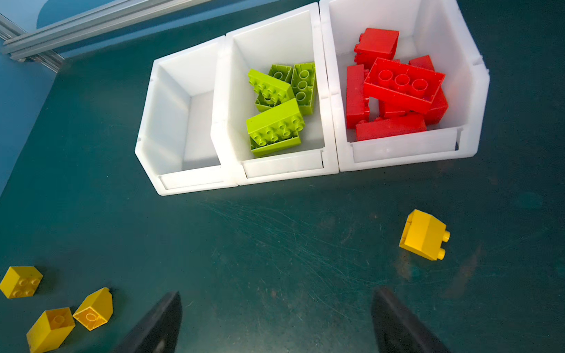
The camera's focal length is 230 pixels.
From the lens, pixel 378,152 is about 240 mm away.
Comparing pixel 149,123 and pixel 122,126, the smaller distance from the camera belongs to pixel 149,123.
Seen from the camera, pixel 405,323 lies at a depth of 76 mm.
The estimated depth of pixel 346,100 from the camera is 298 mm.
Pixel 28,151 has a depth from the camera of 489 mm.
